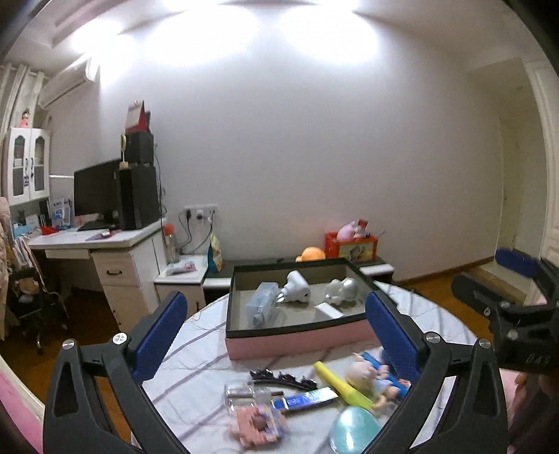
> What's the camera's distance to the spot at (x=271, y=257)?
1521mm
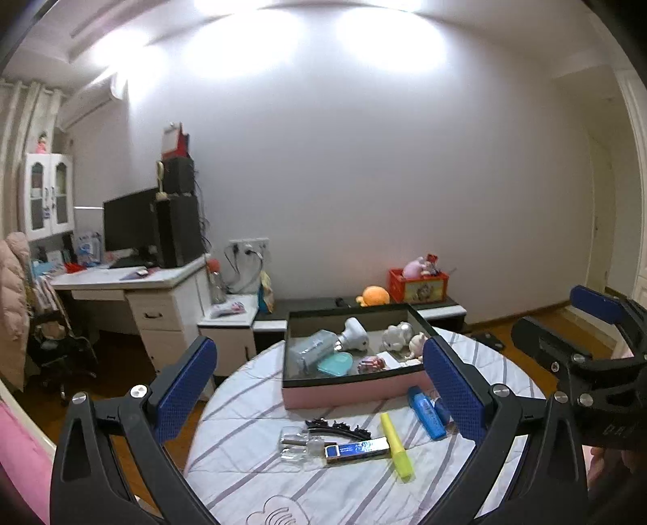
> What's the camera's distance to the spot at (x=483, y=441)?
43mm
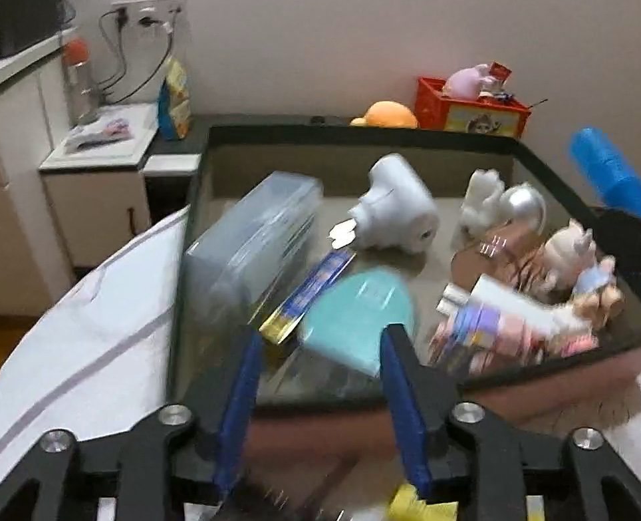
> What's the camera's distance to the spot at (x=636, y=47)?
1148mm
